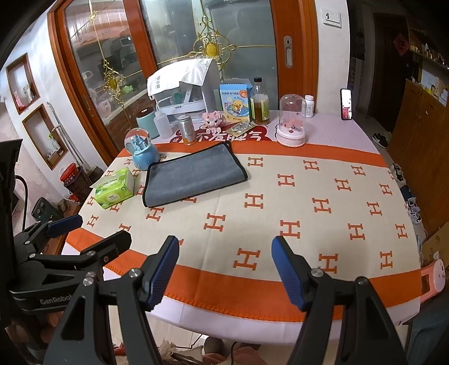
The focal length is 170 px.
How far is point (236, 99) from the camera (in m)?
0.623
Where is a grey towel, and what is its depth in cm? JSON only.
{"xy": [211, 169], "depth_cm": 50.1}
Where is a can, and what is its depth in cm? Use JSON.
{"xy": [184, 121], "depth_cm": 56.5}
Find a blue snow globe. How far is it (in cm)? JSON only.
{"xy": [144, 152], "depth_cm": 53.0}
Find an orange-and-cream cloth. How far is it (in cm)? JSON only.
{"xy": [334, 202], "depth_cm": 37.7}
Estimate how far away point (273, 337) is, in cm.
21.7
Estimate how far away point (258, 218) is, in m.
0.387
